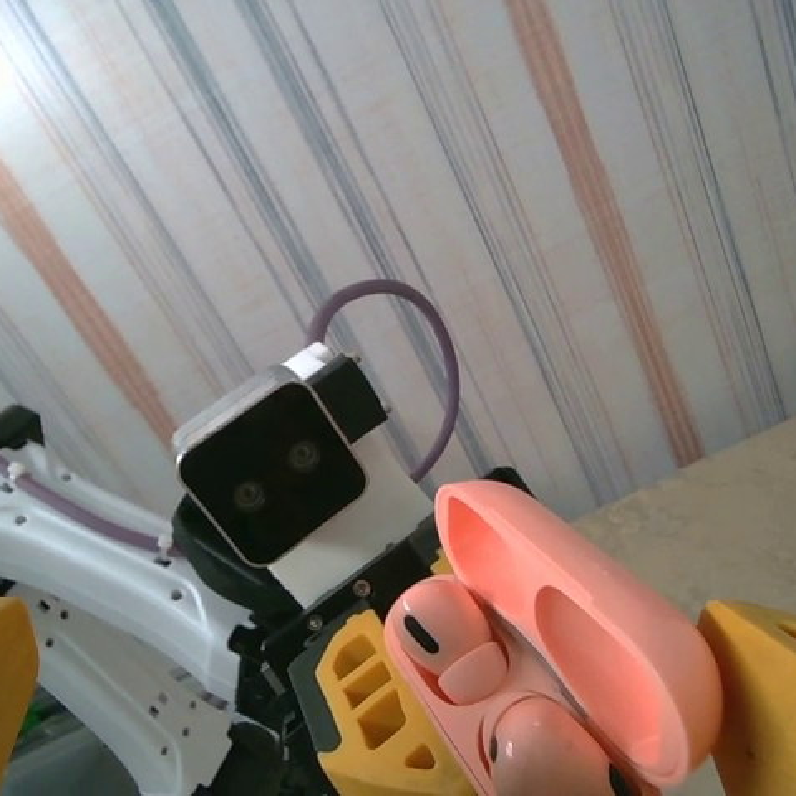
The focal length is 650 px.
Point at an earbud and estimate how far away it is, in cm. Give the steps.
Position in the image: (443, 630)
Edge pixels: (413, 586), (487, 696)
Size in pixels = sqrt((487 - 413)^2 + (696 - 586)^2) = 133 px
Physical size: about 2.1 cm
Depth = focal length * physical size / size in pixels = 650 * 2.1 / 133 = 10.3 cm
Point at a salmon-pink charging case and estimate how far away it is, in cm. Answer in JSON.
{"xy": [594, 639], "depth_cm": 8.8}
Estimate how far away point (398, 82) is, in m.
0.615
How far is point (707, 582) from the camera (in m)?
0.572
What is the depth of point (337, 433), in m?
0.176
